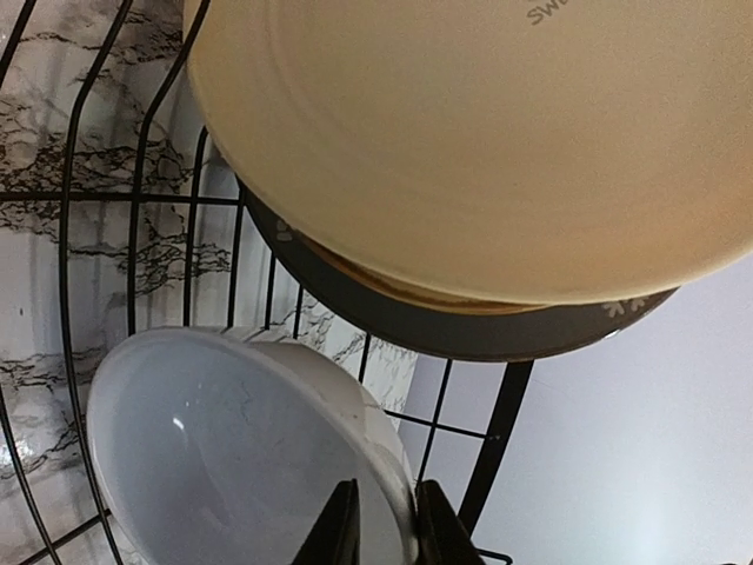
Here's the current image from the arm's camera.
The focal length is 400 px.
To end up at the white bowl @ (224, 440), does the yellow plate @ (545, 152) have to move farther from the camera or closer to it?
farther
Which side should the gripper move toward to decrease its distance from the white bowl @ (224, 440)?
left
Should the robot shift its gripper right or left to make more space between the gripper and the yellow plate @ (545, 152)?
left
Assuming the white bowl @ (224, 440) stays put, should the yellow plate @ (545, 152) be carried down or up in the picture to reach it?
down
